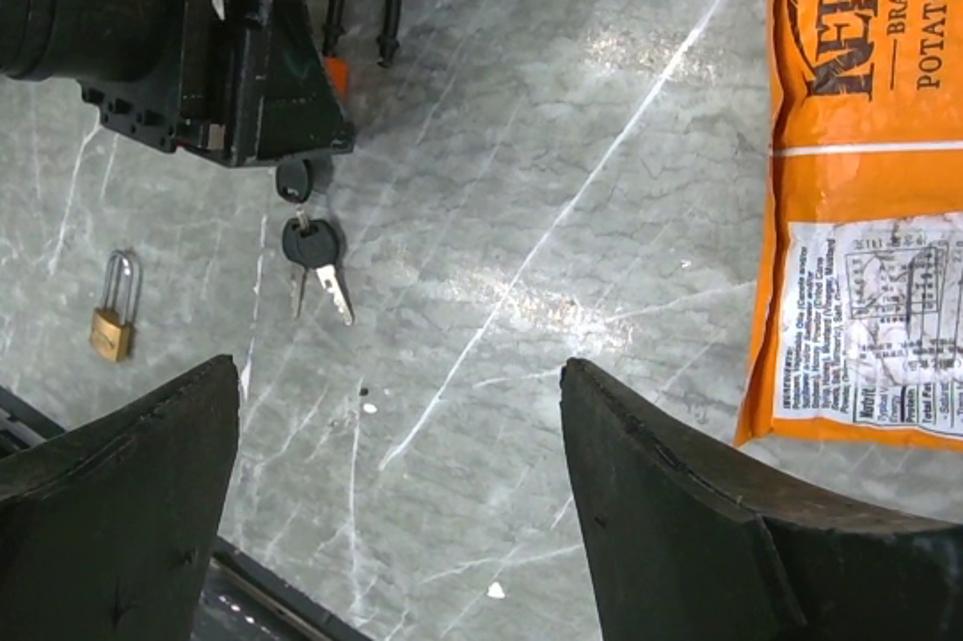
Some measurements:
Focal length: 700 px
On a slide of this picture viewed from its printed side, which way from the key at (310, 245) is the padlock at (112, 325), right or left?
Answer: left
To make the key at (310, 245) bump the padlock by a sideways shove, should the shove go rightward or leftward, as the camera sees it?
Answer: leftward
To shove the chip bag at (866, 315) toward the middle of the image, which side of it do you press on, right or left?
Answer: right
